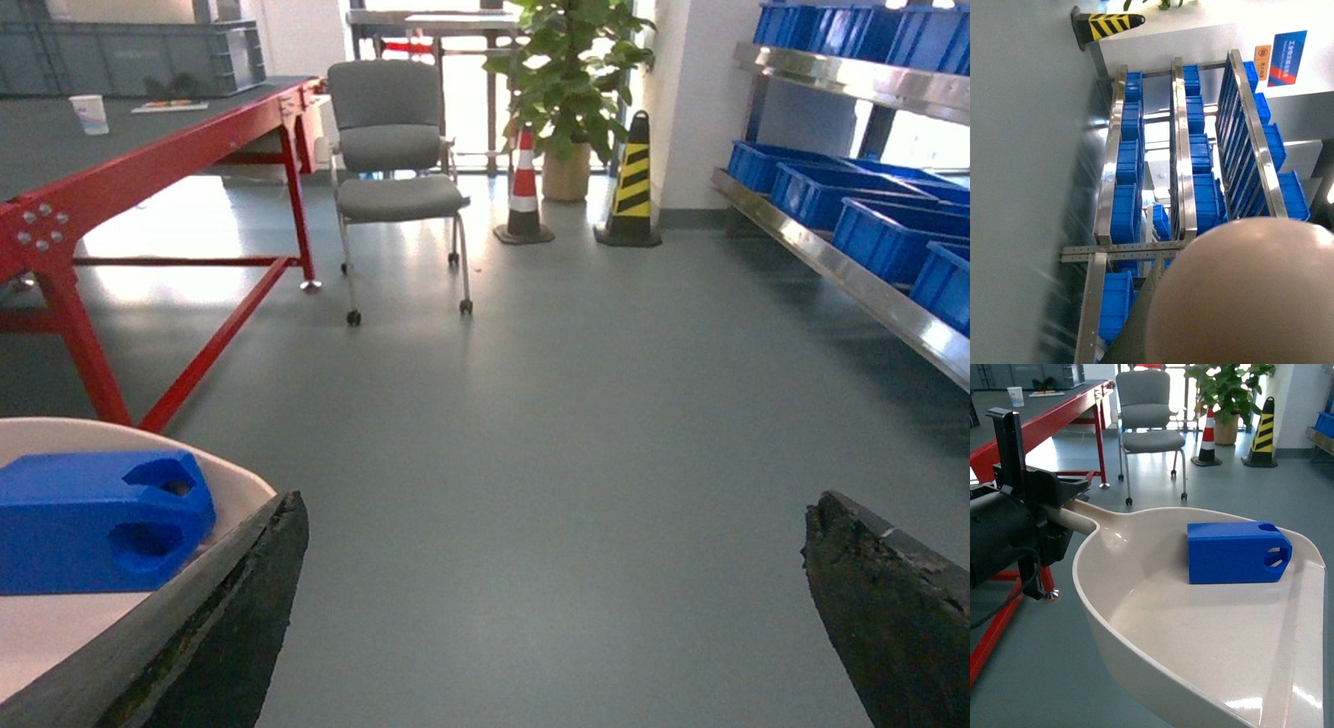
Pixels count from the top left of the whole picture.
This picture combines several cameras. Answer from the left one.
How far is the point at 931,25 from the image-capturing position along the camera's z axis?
5.872ft

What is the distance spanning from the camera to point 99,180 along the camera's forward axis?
122.3 cm

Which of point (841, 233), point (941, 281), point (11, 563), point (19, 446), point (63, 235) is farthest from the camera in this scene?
point (841, 233)

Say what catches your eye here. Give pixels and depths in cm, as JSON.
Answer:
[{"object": "shelf", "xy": [864, 283], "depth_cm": 197.2}, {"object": "tray", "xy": [61, 628], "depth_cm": 23.9}]

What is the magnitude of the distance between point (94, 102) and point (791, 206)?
2.477m

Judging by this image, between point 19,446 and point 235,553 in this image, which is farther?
point 19,446

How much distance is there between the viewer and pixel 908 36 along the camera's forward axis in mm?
1872

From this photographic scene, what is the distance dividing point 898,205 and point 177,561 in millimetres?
2435

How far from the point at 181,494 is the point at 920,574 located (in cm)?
28.3

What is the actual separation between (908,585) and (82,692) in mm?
97

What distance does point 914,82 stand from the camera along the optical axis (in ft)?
5.718

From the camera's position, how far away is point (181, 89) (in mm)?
2118

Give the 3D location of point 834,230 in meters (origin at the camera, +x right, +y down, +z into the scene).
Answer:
(1.313, -0.573, 2.332)

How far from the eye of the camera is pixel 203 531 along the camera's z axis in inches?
10.30

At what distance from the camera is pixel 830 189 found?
2.287m

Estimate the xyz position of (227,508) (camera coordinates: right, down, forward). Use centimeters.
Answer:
(-12.7, 6.2, 28.1)

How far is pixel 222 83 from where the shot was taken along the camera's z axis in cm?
213.1

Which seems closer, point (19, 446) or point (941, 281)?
point (19, 446)
